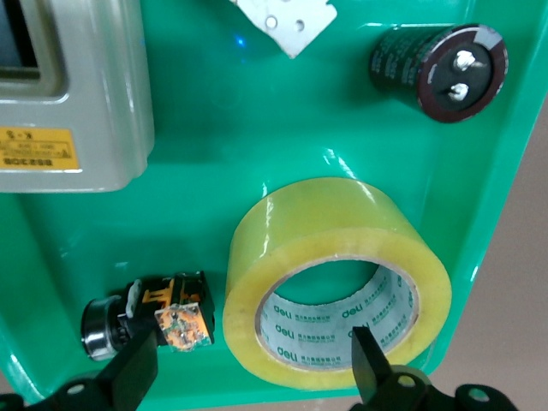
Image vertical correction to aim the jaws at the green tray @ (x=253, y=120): up
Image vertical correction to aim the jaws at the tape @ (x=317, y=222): up
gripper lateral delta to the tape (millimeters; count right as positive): 28
